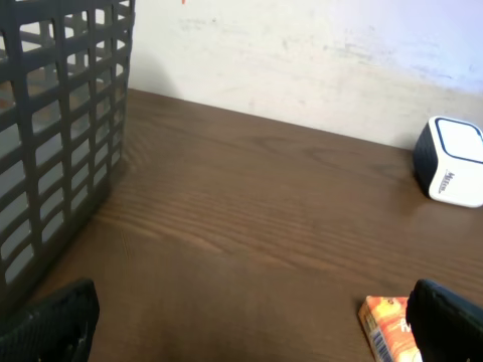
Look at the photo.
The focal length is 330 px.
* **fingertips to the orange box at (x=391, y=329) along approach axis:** 10 cm
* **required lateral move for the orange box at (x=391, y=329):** Right
